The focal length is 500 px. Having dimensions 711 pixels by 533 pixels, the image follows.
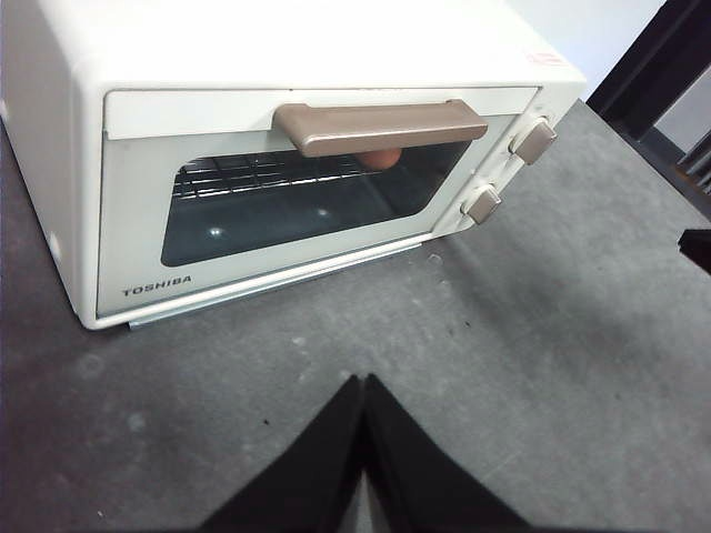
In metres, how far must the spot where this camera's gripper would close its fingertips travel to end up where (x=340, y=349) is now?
0.283

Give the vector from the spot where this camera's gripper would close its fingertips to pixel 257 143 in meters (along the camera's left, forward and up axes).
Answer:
(0.055, 0.131, 0.092)

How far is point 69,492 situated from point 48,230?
15.2 centimetres

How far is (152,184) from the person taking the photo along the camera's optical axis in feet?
0.785

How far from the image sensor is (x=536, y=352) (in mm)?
489

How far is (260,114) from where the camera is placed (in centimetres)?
23.8

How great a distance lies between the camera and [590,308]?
572 mm

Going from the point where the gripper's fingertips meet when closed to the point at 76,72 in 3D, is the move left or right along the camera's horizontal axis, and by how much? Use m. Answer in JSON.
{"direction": "left", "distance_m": 0.107}

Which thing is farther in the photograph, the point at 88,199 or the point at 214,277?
the point at 214,277

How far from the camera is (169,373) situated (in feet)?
1.104

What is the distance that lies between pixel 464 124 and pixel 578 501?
310 millimetres

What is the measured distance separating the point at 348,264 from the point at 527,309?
0.690 ft

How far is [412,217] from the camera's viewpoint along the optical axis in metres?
0.434

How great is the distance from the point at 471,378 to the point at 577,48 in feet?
3.864

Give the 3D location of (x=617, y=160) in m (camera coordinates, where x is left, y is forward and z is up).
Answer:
(-0.435, 0.872, 0.184)

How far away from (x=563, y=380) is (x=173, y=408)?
0.349m

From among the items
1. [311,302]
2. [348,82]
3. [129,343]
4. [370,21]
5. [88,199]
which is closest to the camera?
[88,199]

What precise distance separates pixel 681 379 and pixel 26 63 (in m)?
0.639

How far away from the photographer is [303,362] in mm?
383

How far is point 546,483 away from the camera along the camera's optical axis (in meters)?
0.400

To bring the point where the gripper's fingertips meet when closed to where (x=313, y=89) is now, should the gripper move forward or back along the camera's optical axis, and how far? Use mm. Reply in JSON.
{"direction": "forward", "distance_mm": 119}

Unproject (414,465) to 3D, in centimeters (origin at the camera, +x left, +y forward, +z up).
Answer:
(-0.8, 7.8, -3.1)

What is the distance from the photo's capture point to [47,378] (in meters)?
0.306

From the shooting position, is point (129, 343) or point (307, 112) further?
point (129, 343)

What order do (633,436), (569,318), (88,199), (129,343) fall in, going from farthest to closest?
1. (569,318)
2. (633,436)
3. (129,343)
4. (88,199)

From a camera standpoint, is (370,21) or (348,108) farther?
(370,21)

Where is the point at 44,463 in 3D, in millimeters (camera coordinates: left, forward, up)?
(175, 278, -108)
